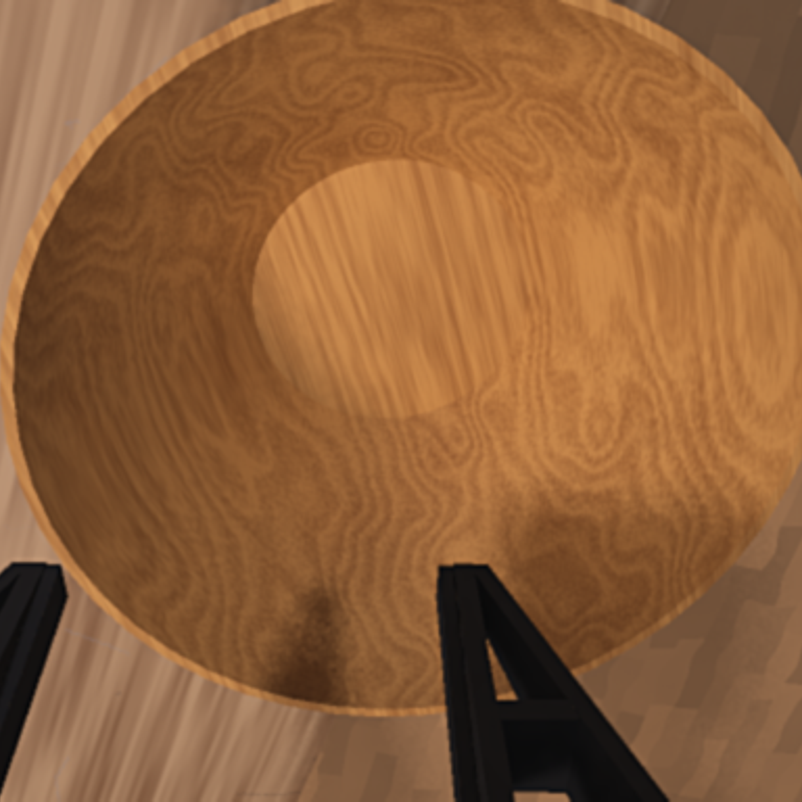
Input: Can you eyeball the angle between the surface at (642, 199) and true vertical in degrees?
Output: 37 degrees
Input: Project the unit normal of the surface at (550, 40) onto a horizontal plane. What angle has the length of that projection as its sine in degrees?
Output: 58 degrees
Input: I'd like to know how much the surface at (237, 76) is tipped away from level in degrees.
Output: 58 degrees
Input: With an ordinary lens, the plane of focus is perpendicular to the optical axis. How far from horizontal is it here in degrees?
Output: 30 degrees
